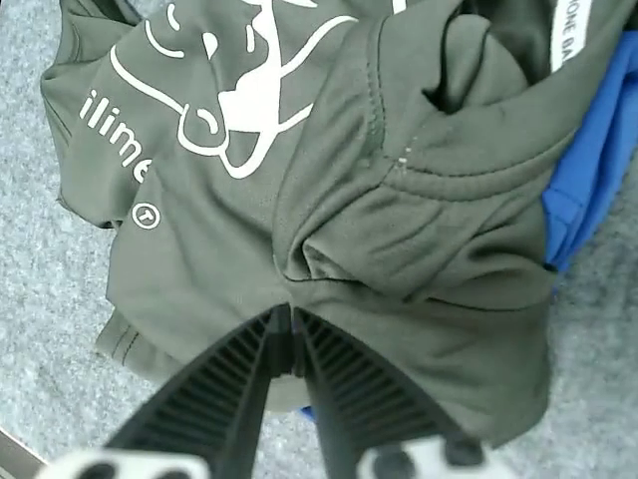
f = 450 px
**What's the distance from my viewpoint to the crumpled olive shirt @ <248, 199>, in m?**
About 0.166 meters

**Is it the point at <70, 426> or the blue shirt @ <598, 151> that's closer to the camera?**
The blue shirt @ <598, 151>

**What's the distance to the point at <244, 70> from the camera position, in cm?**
About 16.7 centimeters

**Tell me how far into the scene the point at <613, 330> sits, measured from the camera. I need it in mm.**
About 170 millimeters

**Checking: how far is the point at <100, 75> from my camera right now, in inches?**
About 8.1 inches

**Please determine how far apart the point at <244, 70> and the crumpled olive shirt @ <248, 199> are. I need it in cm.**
About 4.8 centimeters

